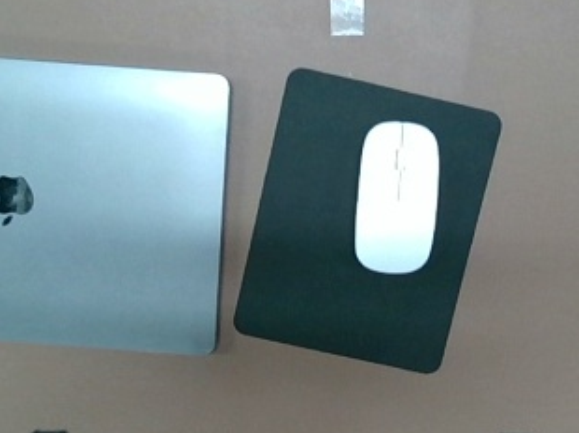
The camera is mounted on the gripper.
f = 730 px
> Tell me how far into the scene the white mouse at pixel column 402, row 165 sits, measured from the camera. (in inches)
21.1 inches from the camera.
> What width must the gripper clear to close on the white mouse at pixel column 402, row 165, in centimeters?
Best guess: 5.8 centimeters.
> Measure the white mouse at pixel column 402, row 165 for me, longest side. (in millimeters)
Around 115 millimeters, longest side.
